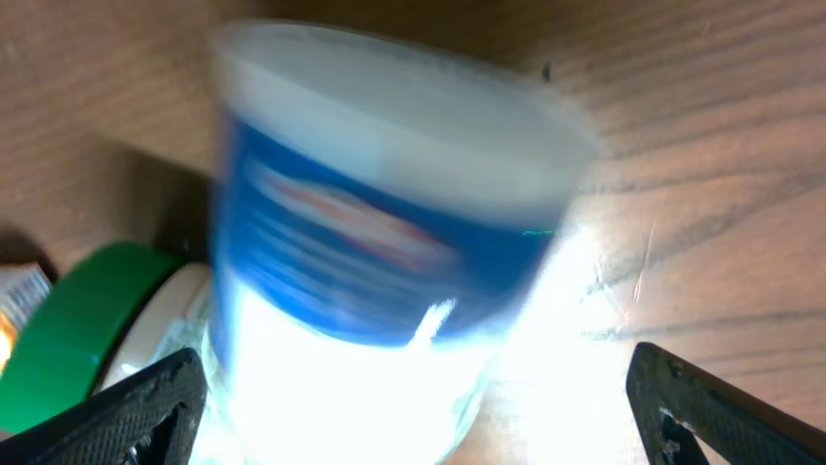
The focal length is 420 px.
After turning the printed photo 180 degrees, which side of the blue label at (351, 269) is the ribbed green lid at (96, 301) on, right or left? Right.
Suppose the image is mirrored across its vertical midline. Is the ribbed green lid at (96, 301) then left or right of centre? Right.
